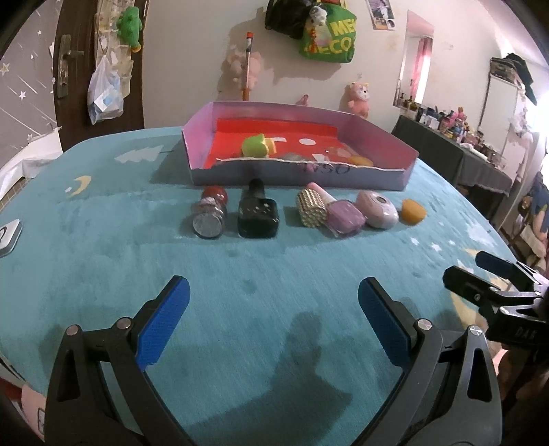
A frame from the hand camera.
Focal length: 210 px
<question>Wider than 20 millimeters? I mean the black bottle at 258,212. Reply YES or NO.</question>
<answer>YES.</answer>
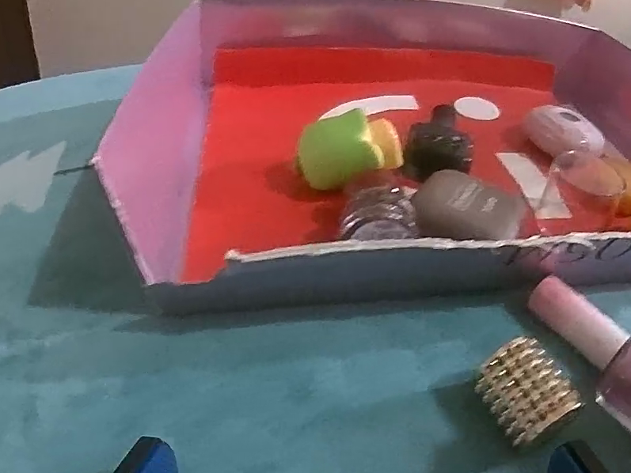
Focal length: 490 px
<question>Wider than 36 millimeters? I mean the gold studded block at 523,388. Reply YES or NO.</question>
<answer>NO.</answer>
